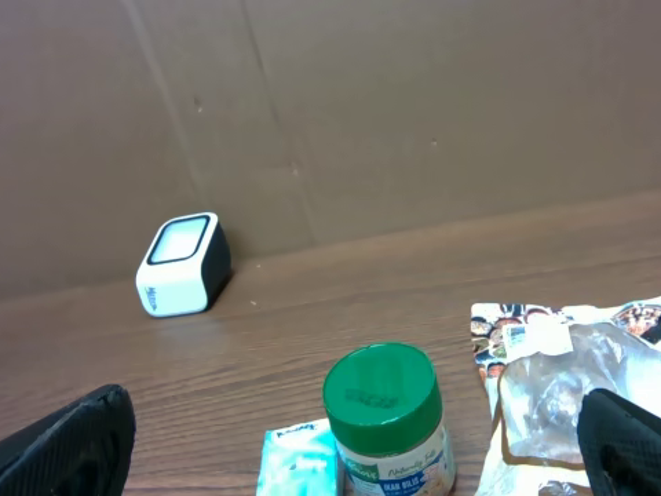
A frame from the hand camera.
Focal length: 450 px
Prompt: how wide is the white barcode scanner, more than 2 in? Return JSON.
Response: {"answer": true}

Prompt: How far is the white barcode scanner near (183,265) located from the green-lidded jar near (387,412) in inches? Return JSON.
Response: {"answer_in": 15.3}

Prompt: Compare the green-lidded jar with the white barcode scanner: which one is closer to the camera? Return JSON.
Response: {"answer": "green-lidded jar"}

